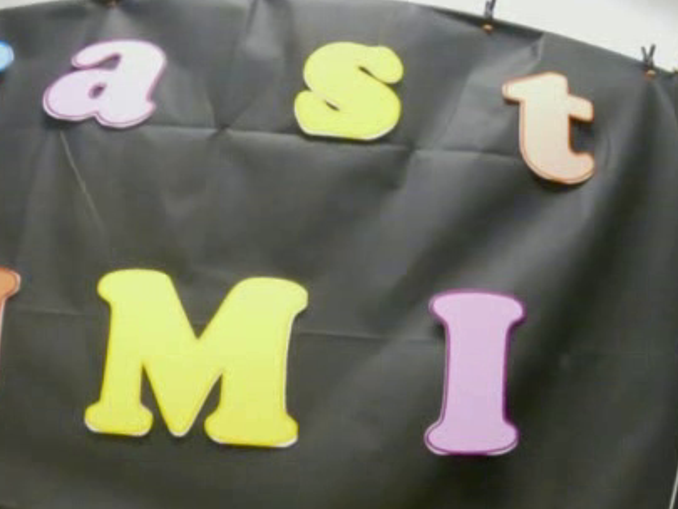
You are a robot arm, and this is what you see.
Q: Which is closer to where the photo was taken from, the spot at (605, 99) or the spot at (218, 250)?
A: spot at (218, 250)
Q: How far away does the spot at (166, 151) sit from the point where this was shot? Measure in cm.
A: 92.3
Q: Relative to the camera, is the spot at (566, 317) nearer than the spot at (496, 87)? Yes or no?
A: yes
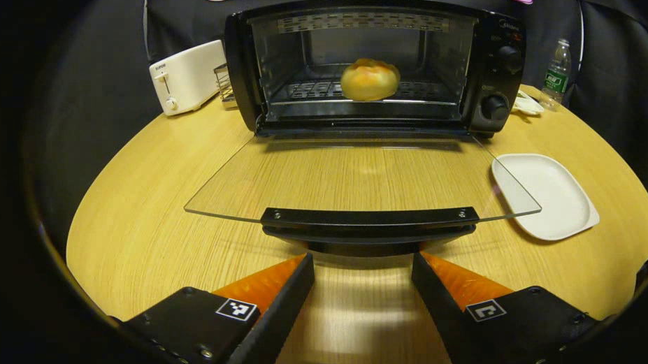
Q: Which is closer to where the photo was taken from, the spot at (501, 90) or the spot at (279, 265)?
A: spot at (279, 265)
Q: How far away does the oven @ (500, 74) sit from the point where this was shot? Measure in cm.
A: 14.9
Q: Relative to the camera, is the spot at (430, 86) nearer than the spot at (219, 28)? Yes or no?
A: yes
